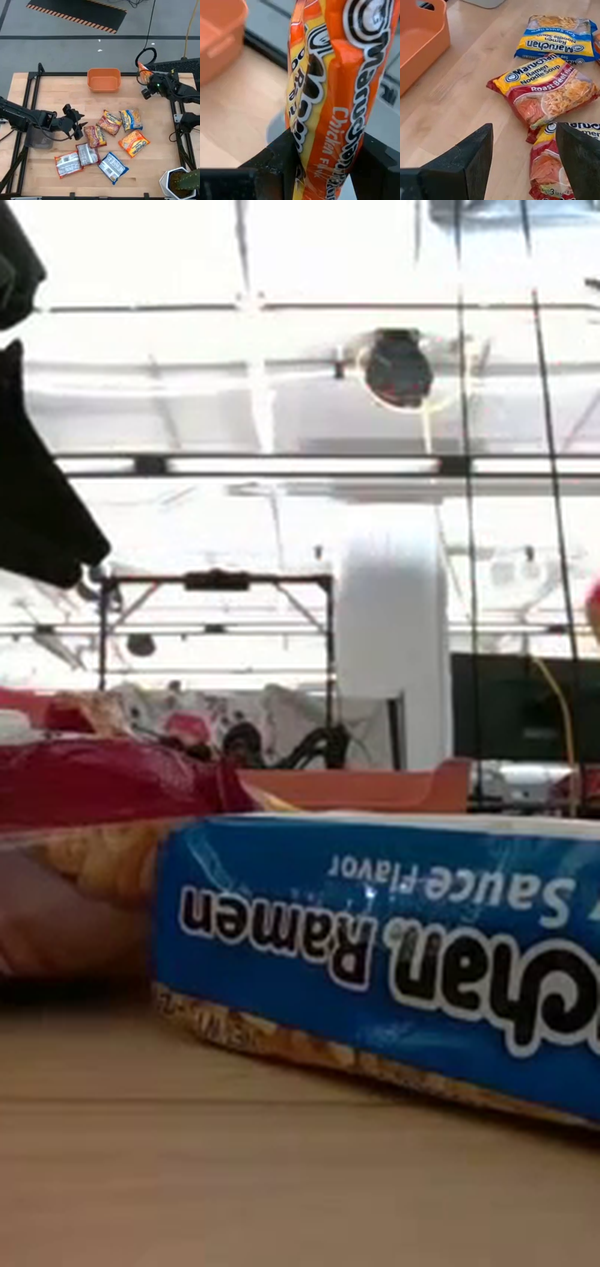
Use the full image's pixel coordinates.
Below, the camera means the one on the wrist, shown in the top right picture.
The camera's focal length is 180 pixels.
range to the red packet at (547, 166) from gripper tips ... 0.08 m
